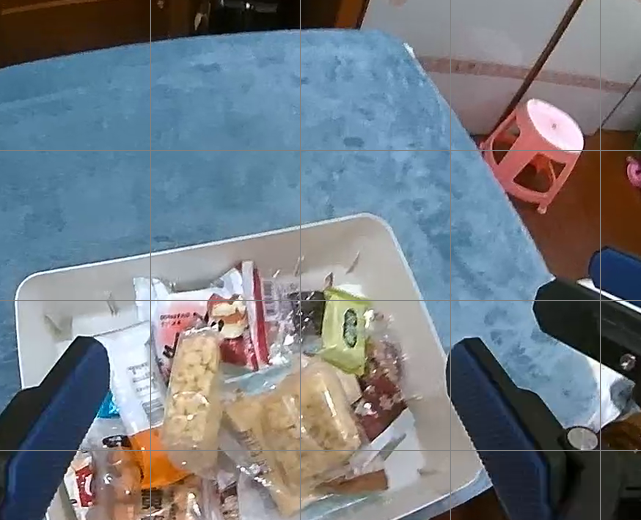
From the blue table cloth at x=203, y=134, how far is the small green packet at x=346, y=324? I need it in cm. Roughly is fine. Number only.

28

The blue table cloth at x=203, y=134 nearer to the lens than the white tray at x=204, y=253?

no

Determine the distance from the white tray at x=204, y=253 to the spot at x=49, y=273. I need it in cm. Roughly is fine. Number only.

13

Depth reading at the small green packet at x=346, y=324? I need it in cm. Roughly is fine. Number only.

39

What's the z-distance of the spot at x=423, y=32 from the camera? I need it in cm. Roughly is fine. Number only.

113

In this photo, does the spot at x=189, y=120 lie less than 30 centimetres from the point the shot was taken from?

no

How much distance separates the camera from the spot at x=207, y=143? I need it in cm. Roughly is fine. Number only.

50

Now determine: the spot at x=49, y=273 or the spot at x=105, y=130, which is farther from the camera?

spot at x=105, y=130

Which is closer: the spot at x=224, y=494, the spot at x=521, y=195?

spot at x=224, y=494

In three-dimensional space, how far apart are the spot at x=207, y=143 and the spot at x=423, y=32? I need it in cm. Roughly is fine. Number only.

91

